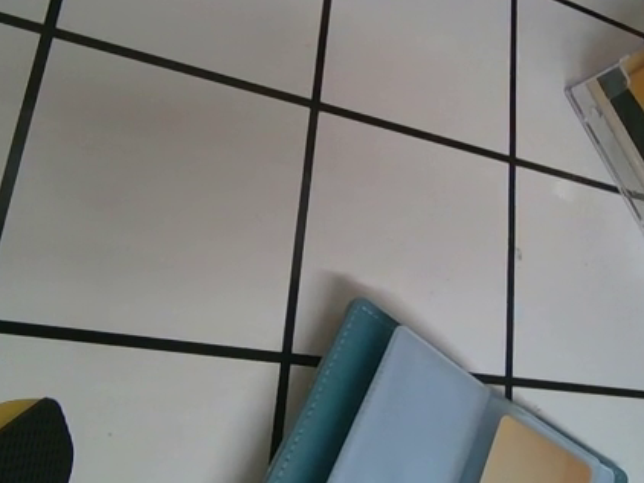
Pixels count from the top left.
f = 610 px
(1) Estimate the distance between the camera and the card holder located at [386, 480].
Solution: around 21.0 centimetres
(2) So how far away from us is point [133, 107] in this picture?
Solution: around 21.4 centimetres
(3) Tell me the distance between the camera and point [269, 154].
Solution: around 23.0 centimetres
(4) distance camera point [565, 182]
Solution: around 28.7 centimetres
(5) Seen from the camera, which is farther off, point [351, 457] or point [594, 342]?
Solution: point [594, 342]
